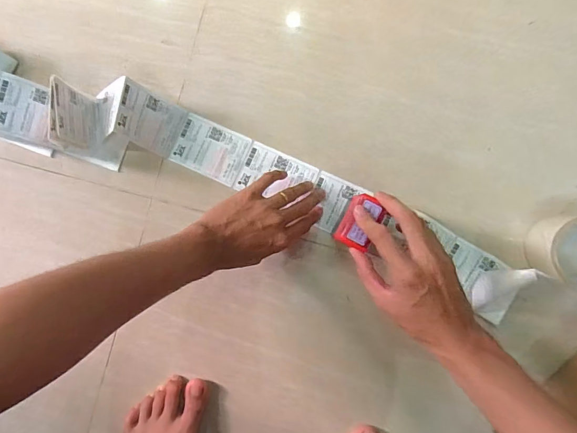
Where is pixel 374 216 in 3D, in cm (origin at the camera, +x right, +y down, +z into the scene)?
(9.7, -0.2, 47.3)

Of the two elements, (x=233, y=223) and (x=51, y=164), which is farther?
(x=51, y=164)

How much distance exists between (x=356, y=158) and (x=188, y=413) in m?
0.417

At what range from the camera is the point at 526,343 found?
22.28 inches

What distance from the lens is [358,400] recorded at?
0.571 metres

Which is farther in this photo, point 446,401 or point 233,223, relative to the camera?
point 446,401

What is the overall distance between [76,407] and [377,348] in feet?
1.429

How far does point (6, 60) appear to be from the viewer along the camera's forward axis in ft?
1.613

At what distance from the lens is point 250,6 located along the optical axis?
0.528 m

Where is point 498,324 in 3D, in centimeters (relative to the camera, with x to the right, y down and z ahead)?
(26.8, 13.7, 56.2)

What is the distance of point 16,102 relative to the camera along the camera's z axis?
1.457 feet

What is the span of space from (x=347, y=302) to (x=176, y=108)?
1.181ft

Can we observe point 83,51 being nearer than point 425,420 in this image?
Yes

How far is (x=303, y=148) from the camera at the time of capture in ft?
1.835

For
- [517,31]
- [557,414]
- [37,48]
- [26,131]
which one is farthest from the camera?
[517,31]

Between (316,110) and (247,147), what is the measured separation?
112 millimetres

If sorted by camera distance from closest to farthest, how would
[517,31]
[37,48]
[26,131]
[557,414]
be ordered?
[557,414]
[26,131]
[37,48]
[517,31]

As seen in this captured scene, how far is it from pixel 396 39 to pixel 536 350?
0.451 m

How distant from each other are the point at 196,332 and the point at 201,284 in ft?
0.226

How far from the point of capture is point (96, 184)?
0.527m

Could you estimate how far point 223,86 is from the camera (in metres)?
0.537

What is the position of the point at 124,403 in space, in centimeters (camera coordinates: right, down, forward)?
(-24.0, 26.8, 55.2)

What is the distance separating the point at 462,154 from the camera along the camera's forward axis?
22.18 inches
